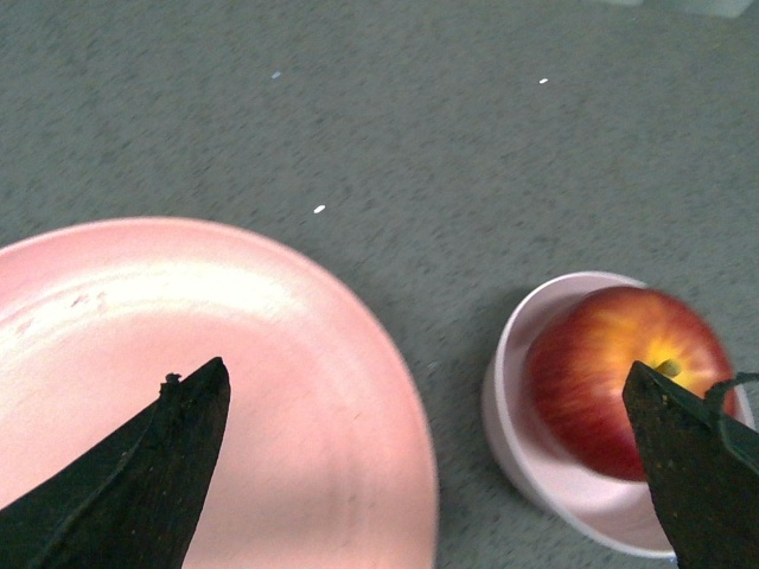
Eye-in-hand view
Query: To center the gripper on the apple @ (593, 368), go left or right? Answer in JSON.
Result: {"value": "right"}
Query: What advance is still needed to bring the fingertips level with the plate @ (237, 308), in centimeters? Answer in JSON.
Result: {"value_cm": 10.6}
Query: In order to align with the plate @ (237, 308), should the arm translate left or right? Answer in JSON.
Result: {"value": "left"}
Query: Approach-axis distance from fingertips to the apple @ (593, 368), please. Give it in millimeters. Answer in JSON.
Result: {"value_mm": 61}
